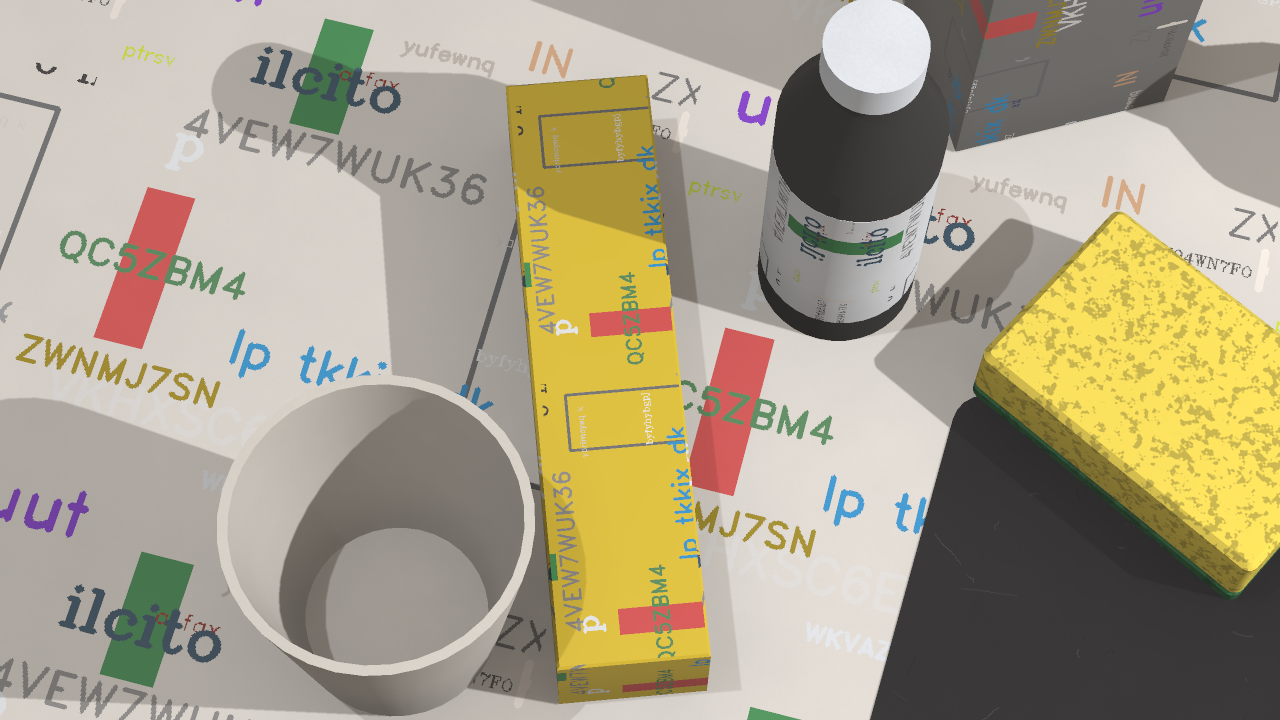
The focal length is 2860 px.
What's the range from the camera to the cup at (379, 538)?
~89.1cm.
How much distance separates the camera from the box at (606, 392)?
~87.3cm.
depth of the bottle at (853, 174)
~81.8cm.
